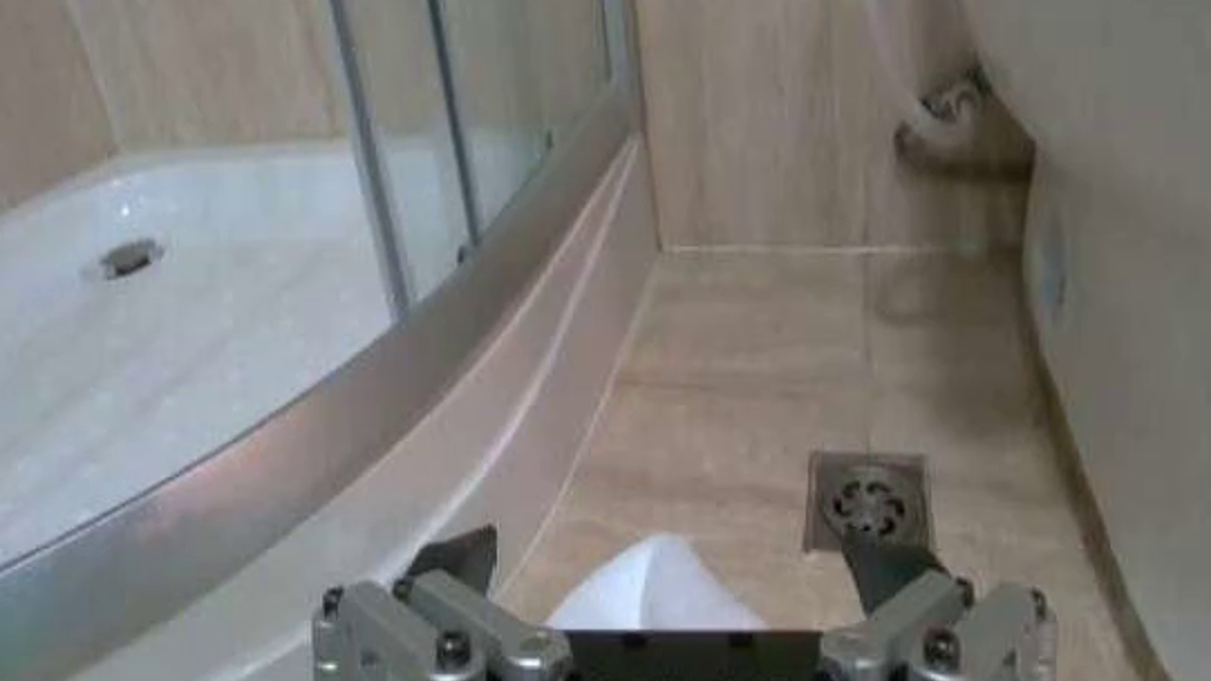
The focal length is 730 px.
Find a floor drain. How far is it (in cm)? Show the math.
Location: (862, 493)
Endpoints: (809, 501), (927, 501)
Apparent span = 927 − 809 = 118 px
Physical span ≈ 9.5 cm
Distance from the camera = focal length × physical span ÷ apparent span = 730 × 9.5 ÷ 118 = 58.8 cm
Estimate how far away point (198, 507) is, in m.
0.427
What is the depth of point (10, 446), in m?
0.645
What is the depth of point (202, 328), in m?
0.782
